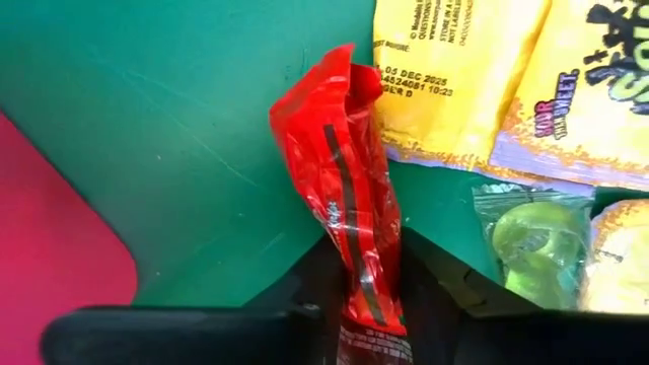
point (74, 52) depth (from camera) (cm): 9.8
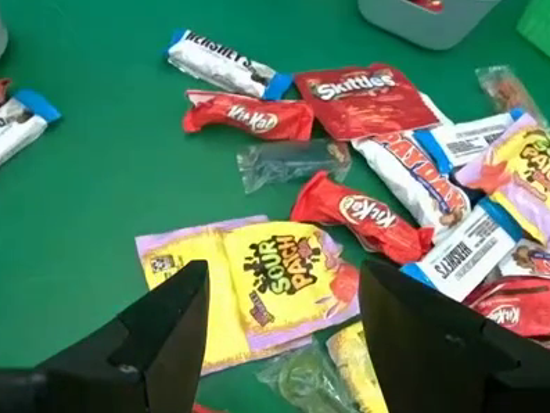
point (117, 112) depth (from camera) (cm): 28.9
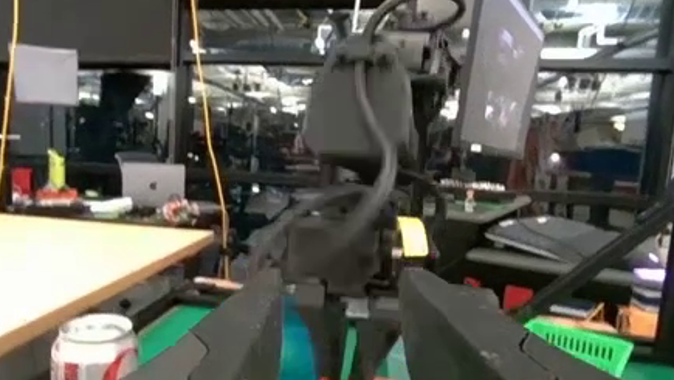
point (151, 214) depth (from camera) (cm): 224.8
